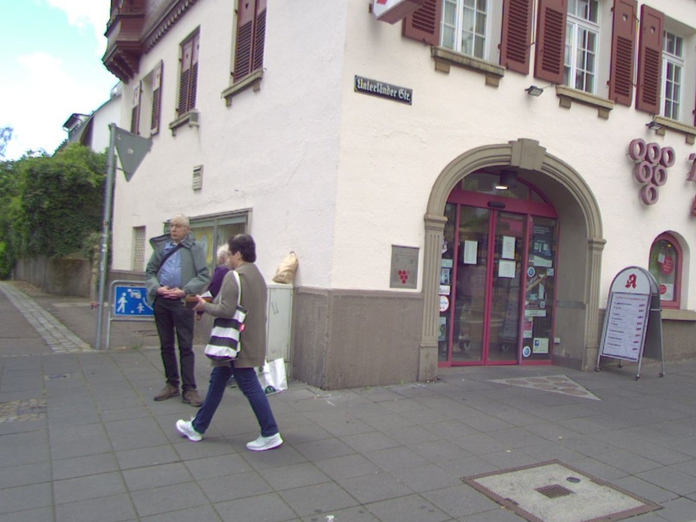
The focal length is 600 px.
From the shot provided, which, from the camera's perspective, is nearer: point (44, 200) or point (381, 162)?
point (381, 162)

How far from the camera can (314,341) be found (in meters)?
6.68

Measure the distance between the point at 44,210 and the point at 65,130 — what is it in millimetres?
27380

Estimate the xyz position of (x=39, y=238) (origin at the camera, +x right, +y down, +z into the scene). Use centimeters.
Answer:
(-876, -60, 1794)

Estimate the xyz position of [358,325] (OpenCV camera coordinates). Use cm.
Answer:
(13, 69, 661)

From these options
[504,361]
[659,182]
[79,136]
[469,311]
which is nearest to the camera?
[504,361]

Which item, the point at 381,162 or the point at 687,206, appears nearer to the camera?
the point at 381,162

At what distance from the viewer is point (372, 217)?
266 inches

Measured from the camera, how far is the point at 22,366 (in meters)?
7.64

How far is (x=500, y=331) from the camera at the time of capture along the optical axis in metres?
10.3

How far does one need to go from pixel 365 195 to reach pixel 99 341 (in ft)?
15.4

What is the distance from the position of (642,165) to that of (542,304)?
307cm

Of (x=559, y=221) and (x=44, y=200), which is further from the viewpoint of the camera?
(x=44, y=200)

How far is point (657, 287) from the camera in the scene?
31.0 feet

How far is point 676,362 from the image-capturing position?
8.62 meters

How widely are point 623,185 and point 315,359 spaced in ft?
17.3

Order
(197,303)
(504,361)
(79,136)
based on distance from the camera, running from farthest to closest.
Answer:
(79,136)
(504,361)
(197,303)

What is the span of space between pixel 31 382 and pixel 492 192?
7160 mm

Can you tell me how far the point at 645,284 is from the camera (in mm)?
7768

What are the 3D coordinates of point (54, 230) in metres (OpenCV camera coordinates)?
(-8.33, -0.83, 17.92)

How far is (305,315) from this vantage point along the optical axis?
272 inches

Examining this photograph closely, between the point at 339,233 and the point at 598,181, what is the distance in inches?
164

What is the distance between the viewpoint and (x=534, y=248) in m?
8.67
